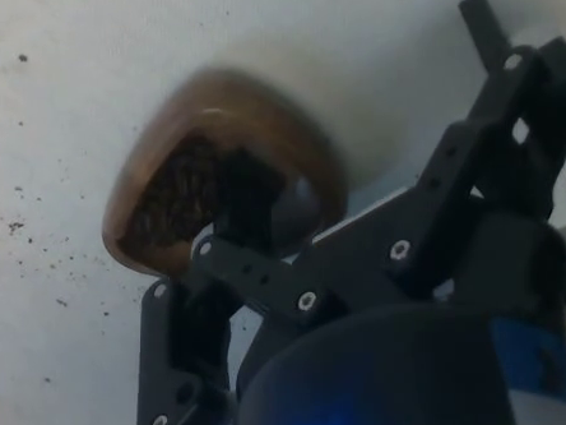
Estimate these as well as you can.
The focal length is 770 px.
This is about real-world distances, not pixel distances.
distance from the spot at (52, 96) to the spot at (91, 72) ... 0.7 inches
distance from the spot at (209, 22) to the spot at (108, 38) ... 1.4 inches
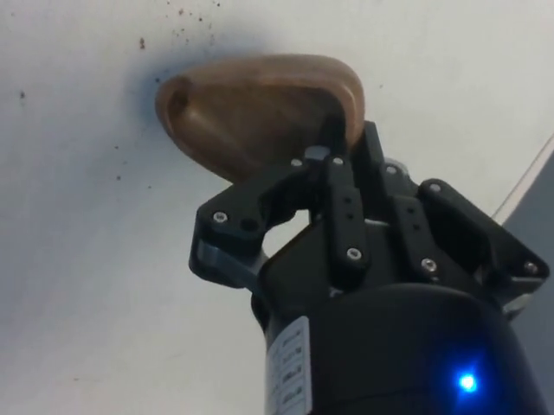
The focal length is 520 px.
distance from the spot at (396, 119) to the spot at (219, 180) ... 5.0 inches
distance from the spot at (457, 33) to the spot at (479, 54) ... 1.1 inches
